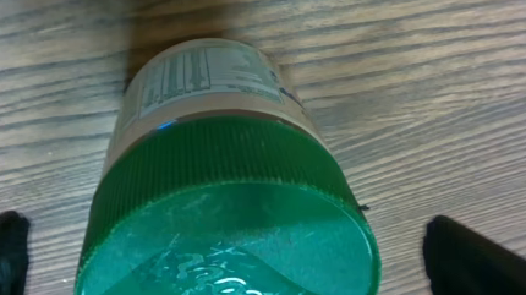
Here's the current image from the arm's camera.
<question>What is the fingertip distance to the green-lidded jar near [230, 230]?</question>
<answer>22 mm</answer>
